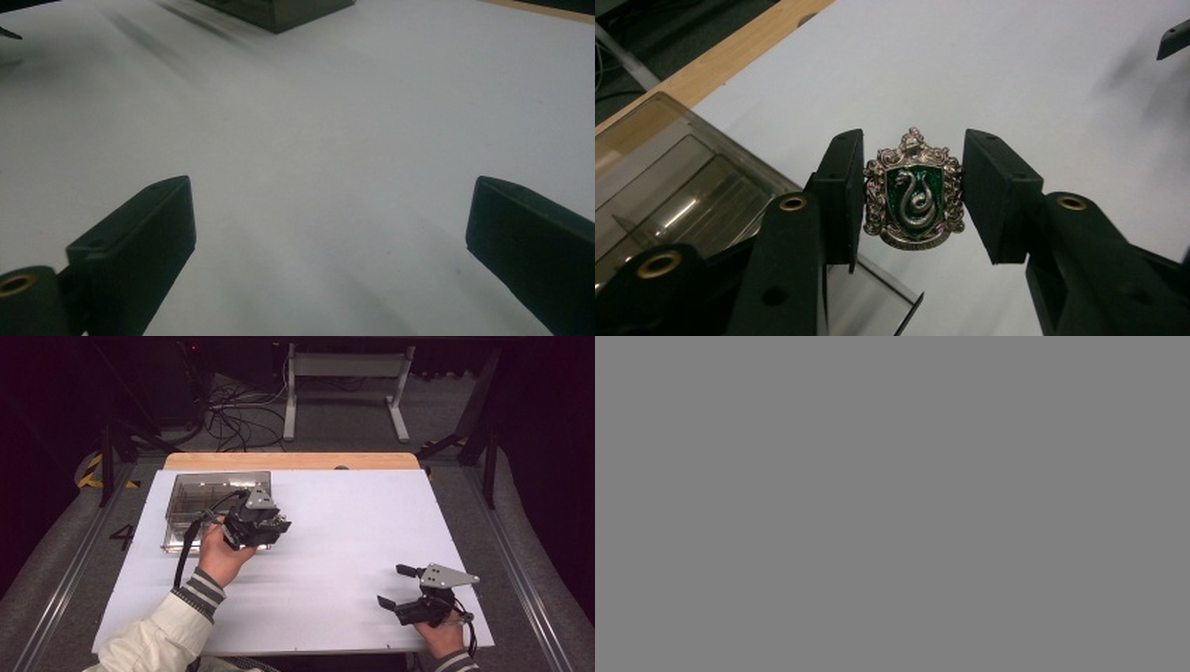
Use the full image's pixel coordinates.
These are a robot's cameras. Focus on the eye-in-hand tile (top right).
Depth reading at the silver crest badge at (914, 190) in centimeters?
8.9 cm.
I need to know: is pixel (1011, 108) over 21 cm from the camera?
Yes.
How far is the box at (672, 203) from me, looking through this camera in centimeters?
22.6 cm.
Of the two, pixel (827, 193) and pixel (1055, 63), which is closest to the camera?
Pixel (827, 193).
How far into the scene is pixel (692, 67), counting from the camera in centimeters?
39.2 cm.
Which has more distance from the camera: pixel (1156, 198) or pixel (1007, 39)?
Pixel (1007, 39).
